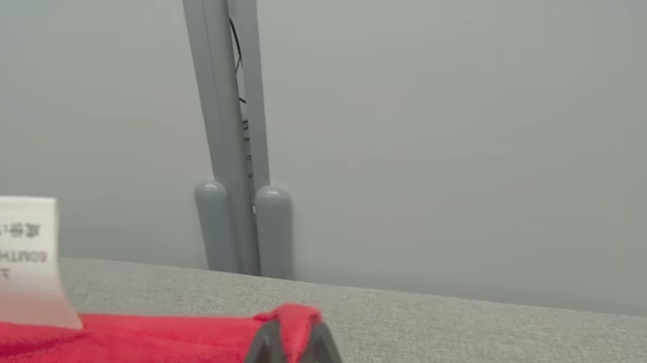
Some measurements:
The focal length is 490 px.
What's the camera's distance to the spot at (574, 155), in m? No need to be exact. 0.48 metres
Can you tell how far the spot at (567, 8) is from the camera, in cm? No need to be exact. 42 centimetres
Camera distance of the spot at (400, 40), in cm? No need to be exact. 45 centimetres
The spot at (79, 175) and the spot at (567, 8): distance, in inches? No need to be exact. 20 inches
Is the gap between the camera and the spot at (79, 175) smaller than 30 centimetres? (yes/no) No
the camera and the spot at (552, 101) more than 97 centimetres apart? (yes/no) No
